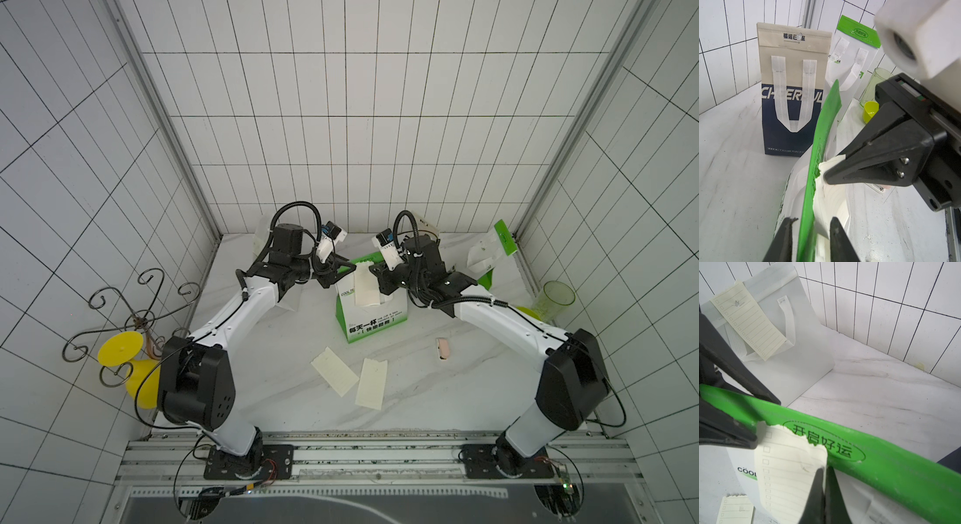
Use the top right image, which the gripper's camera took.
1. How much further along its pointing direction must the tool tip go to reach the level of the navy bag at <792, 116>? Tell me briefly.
I'd say 0.241 m.
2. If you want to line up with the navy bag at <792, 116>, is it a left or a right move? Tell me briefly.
I'd say left.
